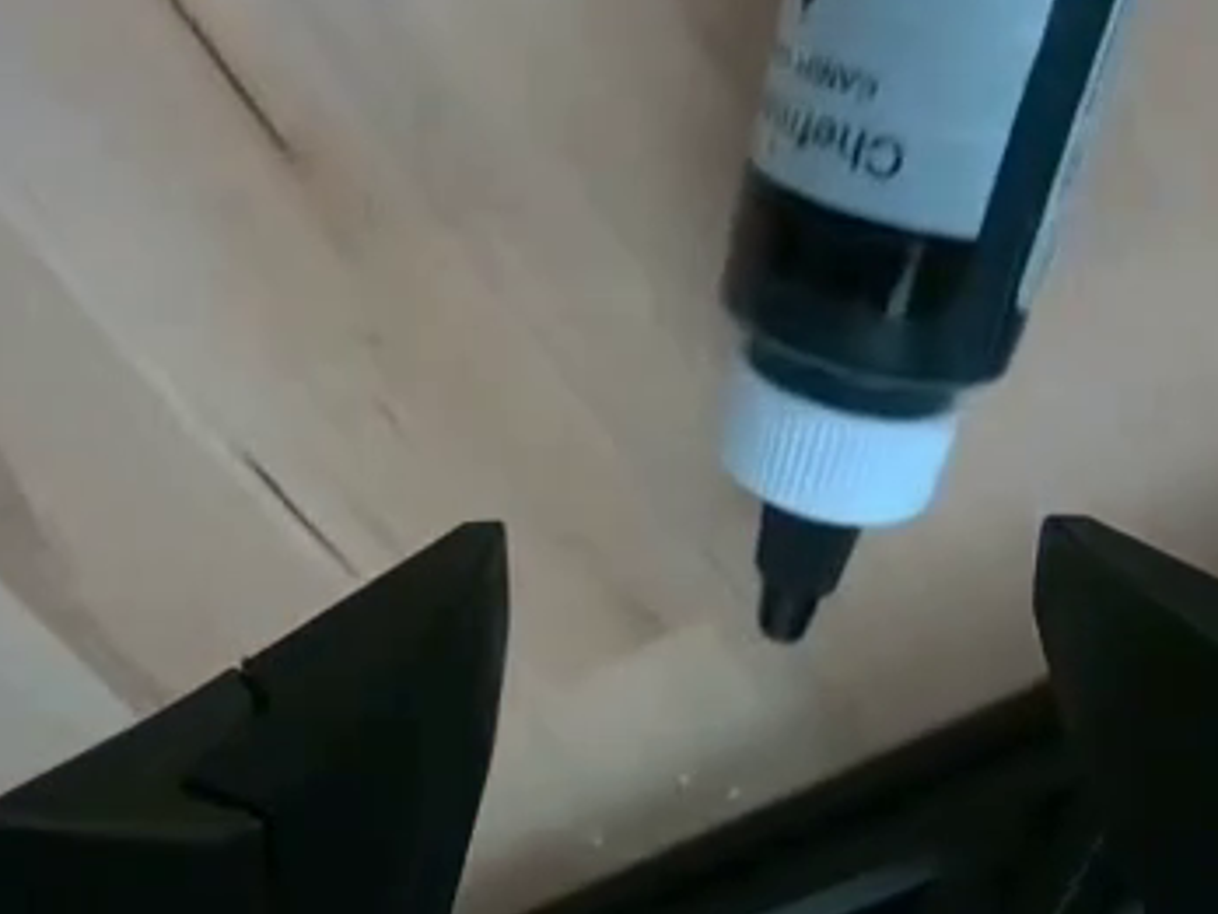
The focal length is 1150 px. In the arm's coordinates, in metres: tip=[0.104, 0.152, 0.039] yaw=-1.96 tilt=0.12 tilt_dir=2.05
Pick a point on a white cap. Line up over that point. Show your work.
White cap: pixel (848, 467)
Going straight down, the gripper lands at: (798, 473)
Gap right in the picture ≈ 0.005 m
Gap up in the picture ≈ 0.001 m
Picture right, in the arm's axes = (cos(yaw), sin(yaw)) = (cos(-1.96), sin(-1.96)) = (-0.379, -0.925)
Picture up, in the arm's axes = (-sin(yaw), cos(yaw)) = (0.925, -0.379)
Move = gap right × picture right + gap up × picture up = 0.005 × (-0.379, -0.925) + 0.001 × (0.925, -0.379) = (-0.001, -0.005) m
Goal = tip + move = (0.104, 0.152) + (-0.001, -0.005) = (0.103, 0.147) m
Distance to move = √((-0.001)² + (-0.005)²) = 0.005 m
Lined up before moving (within 0.02 m)? 0.005 < 0.02, so yes
